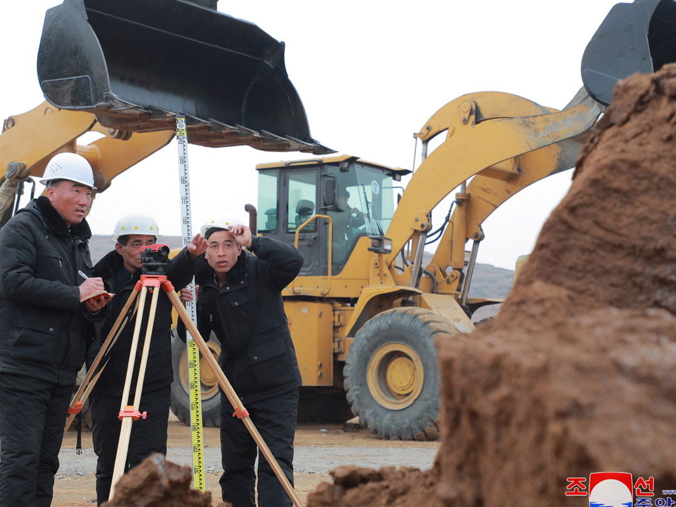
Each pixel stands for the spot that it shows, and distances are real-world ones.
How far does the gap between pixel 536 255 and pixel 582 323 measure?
1.61 feet

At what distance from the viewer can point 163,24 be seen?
6336 mm

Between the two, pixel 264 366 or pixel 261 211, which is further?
pixel 261 211

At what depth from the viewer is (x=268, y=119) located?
6991 mm

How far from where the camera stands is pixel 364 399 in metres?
8.79

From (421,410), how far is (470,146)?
297 cm

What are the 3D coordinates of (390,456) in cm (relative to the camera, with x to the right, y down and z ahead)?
(48, 185, 705)

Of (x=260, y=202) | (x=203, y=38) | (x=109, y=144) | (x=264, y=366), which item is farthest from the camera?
(x=260, y=202)

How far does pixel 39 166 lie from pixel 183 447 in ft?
11.0

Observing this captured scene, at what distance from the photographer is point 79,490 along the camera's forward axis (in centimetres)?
565

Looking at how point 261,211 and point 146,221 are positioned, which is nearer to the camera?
point 146,221

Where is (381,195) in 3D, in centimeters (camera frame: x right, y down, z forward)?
(56, -75, 997)

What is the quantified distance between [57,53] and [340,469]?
439 cm

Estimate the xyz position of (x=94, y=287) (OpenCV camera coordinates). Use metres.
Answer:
(-1.18, 0.16, 3.72)

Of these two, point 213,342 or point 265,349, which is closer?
point 265,349

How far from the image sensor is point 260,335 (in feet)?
13.9

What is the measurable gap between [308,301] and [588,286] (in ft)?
25.7

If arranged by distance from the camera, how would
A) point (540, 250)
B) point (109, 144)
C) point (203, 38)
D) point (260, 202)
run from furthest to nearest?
point (260, 202)
point (109, 144)
point (203, 38)
point (540, 250)

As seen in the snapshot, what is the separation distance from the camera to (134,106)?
539cm

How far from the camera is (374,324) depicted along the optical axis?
878 cm

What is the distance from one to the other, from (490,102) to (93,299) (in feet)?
22.0

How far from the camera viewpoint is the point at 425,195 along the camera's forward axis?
30.0 ft

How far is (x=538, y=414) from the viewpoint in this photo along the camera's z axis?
1.31 meters
